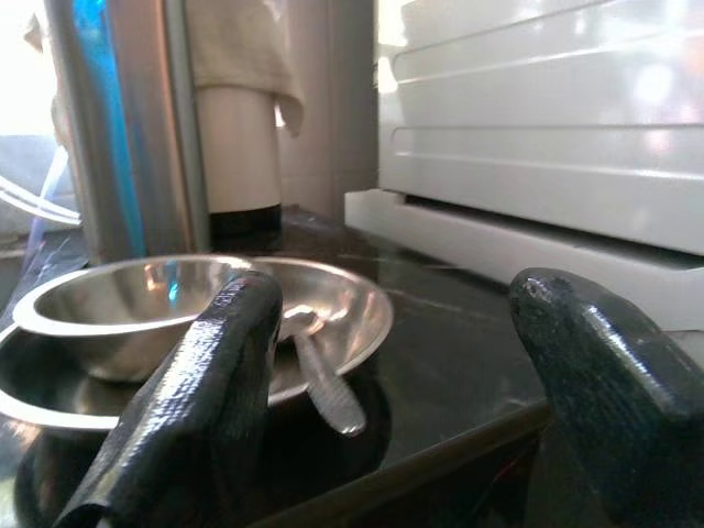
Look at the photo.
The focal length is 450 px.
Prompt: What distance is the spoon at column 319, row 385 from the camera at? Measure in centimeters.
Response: 17.4

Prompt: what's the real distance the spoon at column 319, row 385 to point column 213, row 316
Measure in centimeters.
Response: 10.5

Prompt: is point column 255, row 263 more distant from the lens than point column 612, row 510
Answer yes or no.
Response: Yes.

